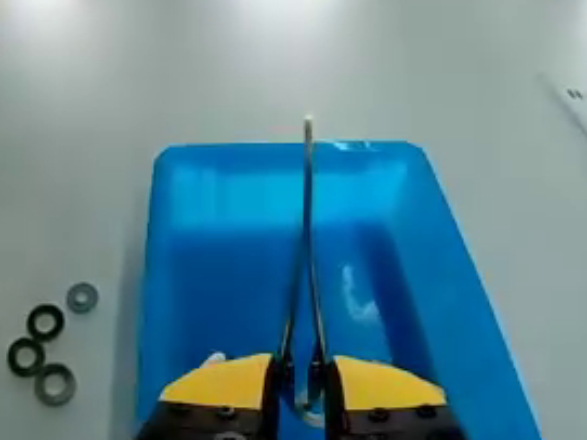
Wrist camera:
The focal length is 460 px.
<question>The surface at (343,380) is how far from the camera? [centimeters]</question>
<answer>It's 10.3 cm away.</answer>
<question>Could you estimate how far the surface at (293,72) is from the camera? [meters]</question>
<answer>The camera is 0.335 m from the surface at (293,72).</answer>
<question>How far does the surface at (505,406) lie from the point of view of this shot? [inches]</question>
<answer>It's roughly 5.1 in from the lens.</answer>
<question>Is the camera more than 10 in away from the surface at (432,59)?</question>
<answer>Yes.</answer>
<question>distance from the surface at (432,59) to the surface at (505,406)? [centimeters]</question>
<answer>Around 31.6 cm, point to point.</answer>
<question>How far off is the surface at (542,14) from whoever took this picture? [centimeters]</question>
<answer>Somewhere near 48.3 cm.</answer>
